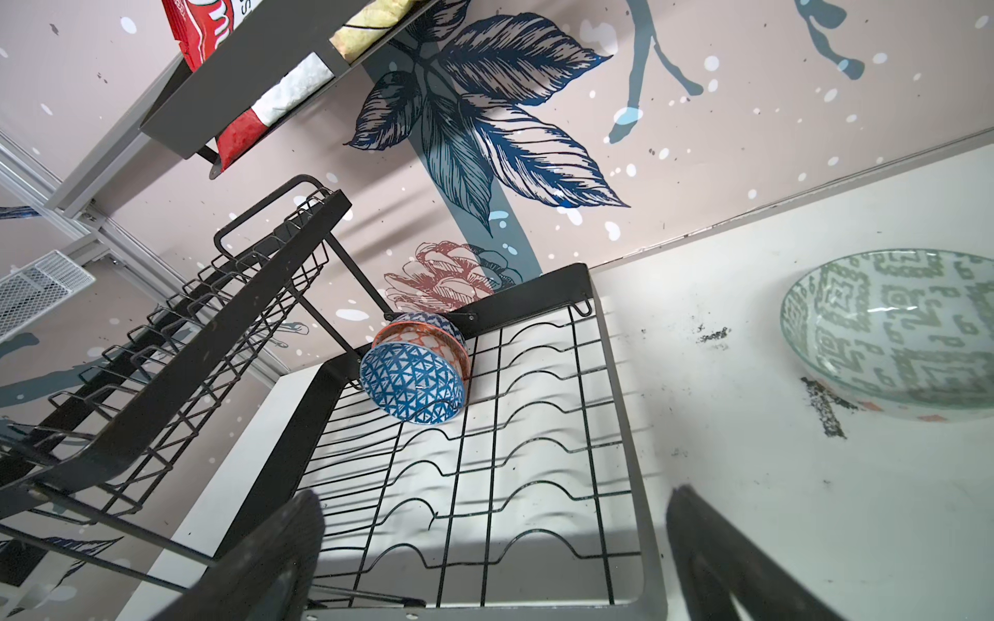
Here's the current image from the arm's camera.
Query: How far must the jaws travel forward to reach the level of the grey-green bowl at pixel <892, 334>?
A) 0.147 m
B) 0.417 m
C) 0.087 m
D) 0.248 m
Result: A
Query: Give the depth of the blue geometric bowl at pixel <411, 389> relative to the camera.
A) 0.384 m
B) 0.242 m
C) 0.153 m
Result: A
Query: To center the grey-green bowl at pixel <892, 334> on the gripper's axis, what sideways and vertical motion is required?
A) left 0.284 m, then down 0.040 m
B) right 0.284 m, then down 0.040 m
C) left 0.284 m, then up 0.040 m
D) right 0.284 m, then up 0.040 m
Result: B
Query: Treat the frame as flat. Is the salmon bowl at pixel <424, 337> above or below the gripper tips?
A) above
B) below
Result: A
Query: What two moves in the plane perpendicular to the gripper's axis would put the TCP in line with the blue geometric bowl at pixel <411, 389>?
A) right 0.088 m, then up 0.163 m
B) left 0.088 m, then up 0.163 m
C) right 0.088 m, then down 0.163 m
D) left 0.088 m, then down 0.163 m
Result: D
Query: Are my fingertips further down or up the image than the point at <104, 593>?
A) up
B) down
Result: A
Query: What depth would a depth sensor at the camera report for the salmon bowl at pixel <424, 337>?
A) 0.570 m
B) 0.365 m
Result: B
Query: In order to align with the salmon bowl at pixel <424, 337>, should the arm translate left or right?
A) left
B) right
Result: A
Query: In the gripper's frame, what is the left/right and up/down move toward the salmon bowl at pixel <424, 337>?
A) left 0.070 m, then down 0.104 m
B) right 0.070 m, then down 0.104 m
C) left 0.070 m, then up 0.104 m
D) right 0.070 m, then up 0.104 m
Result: A
